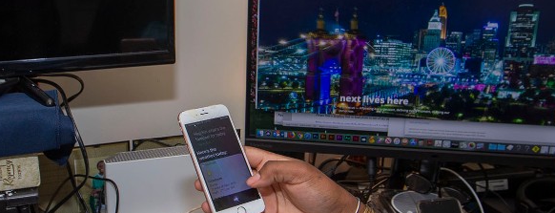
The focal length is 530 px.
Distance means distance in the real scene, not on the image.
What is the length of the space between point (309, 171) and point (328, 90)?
23 centimetres

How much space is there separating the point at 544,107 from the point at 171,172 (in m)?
0.66

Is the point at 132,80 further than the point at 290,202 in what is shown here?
Yes

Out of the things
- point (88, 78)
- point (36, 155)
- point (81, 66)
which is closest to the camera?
point (36, 155)

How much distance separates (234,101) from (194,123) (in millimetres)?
357

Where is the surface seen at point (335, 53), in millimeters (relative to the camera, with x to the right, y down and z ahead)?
(96, -93, 958)

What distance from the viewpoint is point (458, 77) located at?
97cm

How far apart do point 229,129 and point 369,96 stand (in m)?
0.29

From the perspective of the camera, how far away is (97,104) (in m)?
1.02

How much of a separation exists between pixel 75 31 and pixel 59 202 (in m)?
0.34

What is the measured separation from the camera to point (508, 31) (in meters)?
0.96

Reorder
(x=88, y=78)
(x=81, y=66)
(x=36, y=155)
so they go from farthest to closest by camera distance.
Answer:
(x=88, y=78) → (x=81, y=66) → (x=36, y=155)

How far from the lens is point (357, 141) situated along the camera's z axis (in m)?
1.01

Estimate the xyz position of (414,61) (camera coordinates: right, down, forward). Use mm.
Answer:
(232, -78, 963)

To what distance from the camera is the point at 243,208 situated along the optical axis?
0.77 metres

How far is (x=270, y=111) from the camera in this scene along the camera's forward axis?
0.99 metres

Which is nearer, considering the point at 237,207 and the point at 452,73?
the point at 237,207

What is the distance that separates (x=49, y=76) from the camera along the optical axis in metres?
0.97

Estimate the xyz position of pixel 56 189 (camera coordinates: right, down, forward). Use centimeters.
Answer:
(-42, 16, 97)

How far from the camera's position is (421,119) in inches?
39.3

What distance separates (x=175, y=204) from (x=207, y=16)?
378mm

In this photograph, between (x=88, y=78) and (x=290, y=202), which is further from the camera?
(x=88, y=78)

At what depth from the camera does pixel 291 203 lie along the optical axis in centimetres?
82
